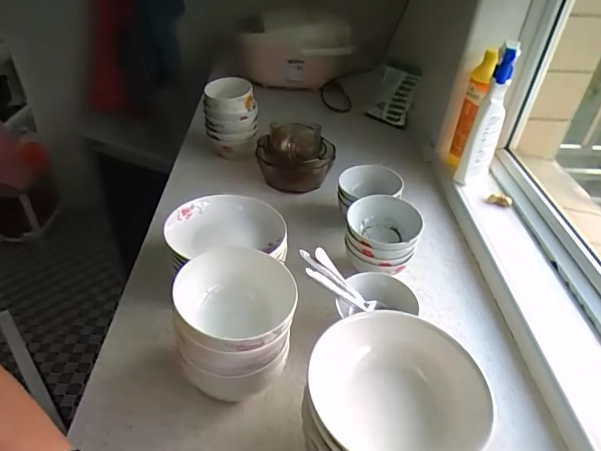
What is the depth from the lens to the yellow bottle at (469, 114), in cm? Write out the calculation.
Opposite edges: (490, 47), (451, 165)
Real size across the line of sight ≈ 25.0 cm
Size in the image = √((490 - 451)² + (165 - 47)²) = 124 px
Focal length ≈ 440 px
Distance = focal length · real size / size in the image = 440 · 25.0 / 124 = 88.7 cm
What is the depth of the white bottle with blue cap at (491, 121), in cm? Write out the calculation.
Opposite edges: (519, 42), (466, 184)
Real size across the line of sight ≈ 28.6 cm
Size in the image = √((519 - 466)² + (184 - 42)²) = 152 px
Distance = focal length · real size / size in the image = 440 · 28.6 / 152 = 82.8 cm
